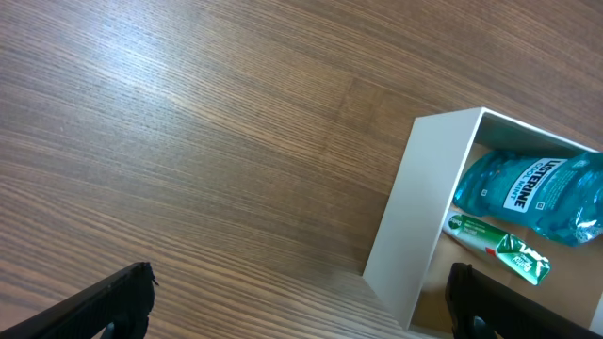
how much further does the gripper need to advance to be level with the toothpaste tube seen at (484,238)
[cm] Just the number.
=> 14.3
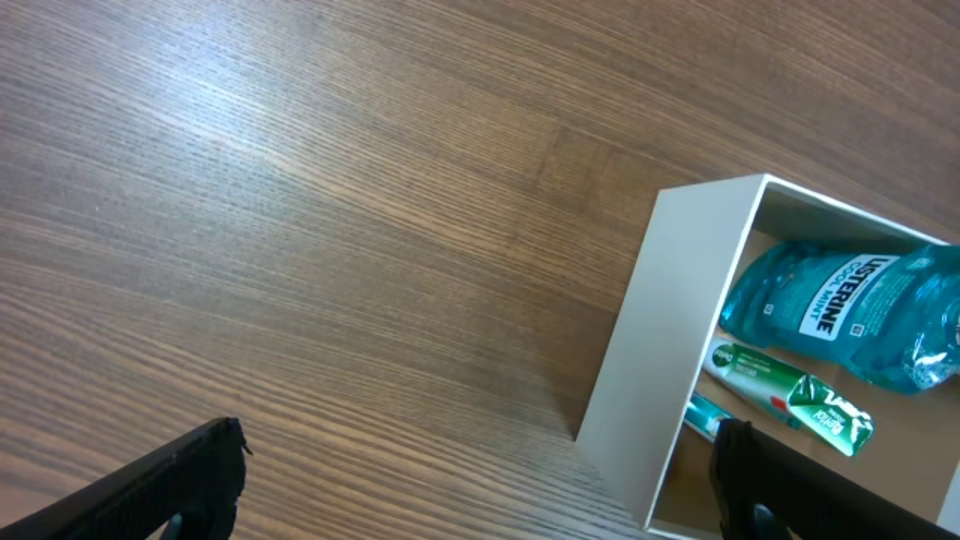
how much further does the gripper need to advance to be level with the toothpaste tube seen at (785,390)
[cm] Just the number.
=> 13.3
